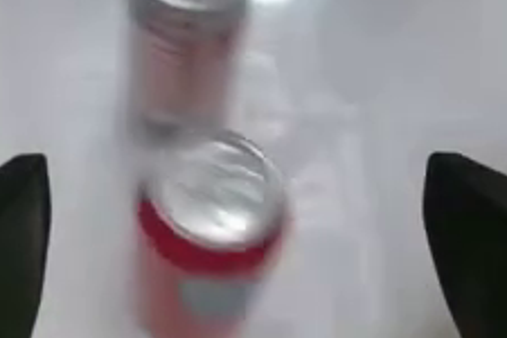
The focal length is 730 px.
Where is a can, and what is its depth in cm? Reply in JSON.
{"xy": [210, 197], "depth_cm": 29.5}
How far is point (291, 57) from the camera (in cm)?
50.6
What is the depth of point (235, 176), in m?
0.300
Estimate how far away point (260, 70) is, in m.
0.497
